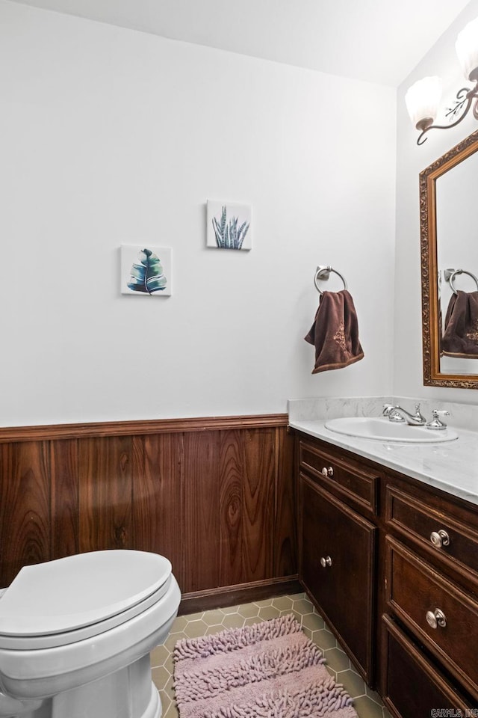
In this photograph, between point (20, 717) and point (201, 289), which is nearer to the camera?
point (20, 717)

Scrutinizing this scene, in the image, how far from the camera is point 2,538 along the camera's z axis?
1.41 meters

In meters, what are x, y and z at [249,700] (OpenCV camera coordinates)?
(0.03, 1.07, 1.16)

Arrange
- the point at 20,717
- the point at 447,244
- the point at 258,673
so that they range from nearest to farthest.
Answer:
the point at 20,717 < the point at 258,673 < the point at 447,244

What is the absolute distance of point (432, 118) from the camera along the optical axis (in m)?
1.43

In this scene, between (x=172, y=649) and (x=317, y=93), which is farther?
(x=317, y=93)

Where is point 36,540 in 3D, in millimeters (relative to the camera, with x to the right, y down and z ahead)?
(-784, 703, 1436)

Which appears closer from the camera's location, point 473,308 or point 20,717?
point 20,717

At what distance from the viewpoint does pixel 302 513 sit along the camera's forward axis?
1631mm

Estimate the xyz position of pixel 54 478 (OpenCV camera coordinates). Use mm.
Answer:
(-722, 467, 1451)

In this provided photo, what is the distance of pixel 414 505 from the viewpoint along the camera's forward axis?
957 millimetres

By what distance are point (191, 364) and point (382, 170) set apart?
1370 millimetres

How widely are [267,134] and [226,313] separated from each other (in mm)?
846

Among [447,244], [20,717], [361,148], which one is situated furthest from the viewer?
[361,148]

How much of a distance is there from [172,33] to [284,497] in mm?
2076

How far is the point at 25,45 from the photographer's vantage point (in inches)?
56.1

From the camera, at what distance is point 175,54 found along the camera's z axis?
1587 mm

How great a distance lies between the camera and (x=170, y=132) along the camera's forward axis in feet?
5.18

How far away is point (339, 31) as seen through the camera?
1.55m

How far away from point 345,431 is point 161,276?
974mm

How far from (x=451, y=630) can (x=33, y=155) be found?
6.51ft

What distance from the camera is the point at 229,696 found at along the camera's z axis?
3.84 feet

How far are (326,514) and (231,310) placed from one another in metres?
0.92
